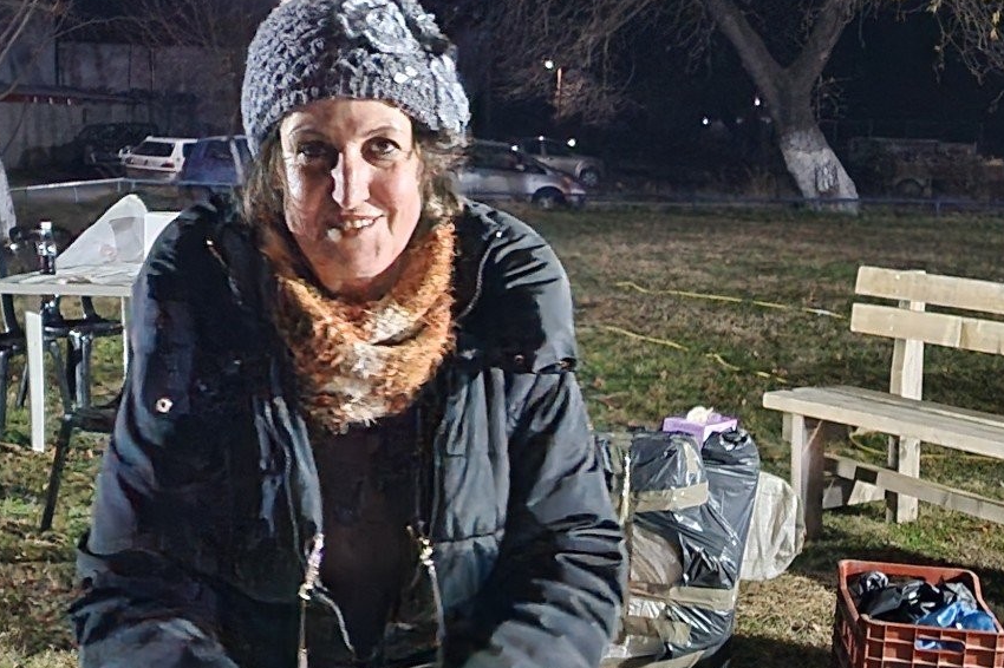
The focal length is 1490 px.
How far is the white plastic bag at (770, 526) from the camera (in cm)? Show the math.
Edges: (780, 477), (761, 581)
Real span ≈ 33.2 cm
Apparent span = √((780 − 761)² + (581 − 477)²) = 106 px
Depth = focal length × real span / apparent span = 1490 × 33.2 / 106 = 466.7 cm
